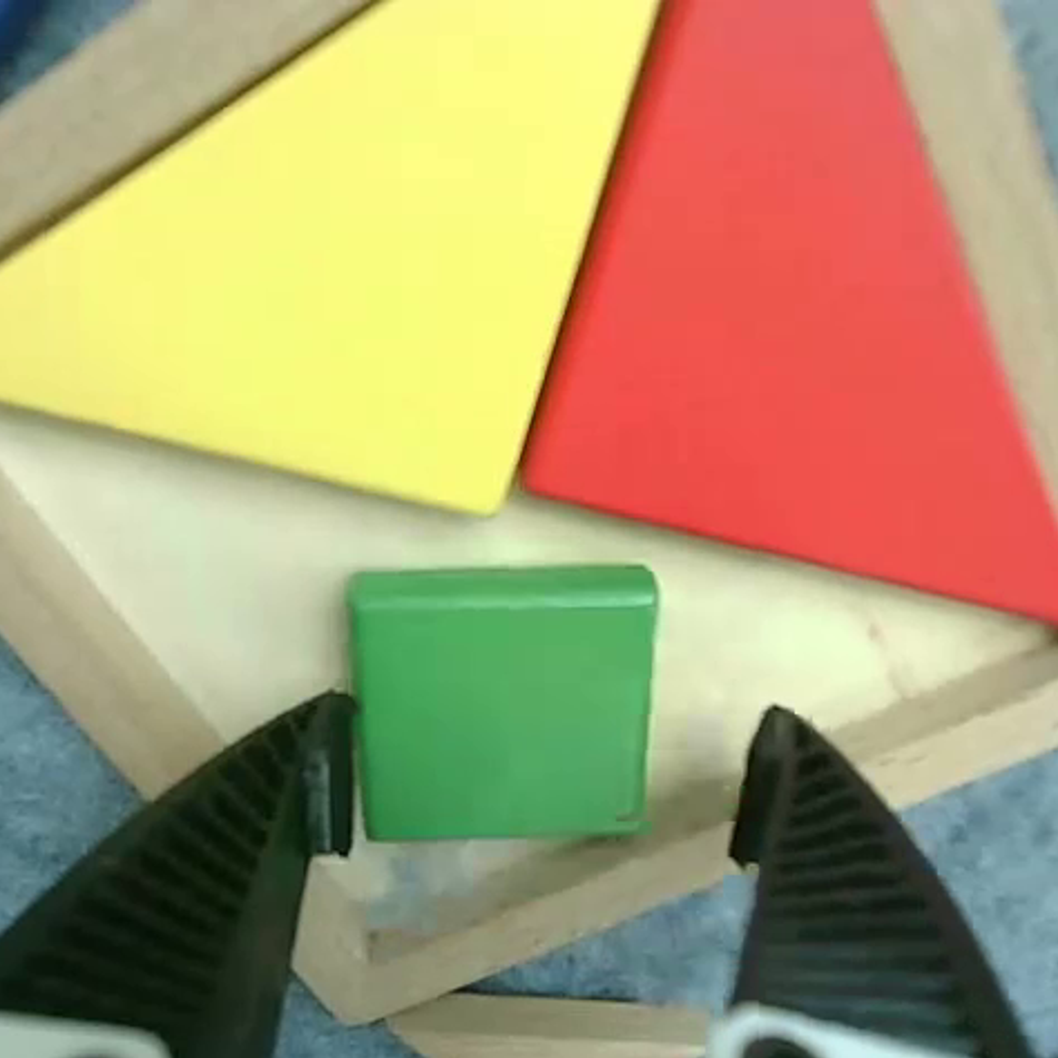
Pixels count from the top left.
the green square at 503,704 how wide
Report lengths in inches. roughly 1.3 inches
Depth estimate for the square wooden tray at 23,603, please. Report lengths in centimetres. roughly 11.8 centimetres
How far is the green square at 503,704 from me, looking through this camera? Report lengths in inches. roughly 4.6 inches
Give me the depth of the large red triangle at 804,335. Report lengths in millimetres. roughly 102 millimetres
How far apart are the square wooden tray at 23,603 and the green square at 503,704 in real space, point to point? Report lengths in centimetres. roughly 5.8 centimetres
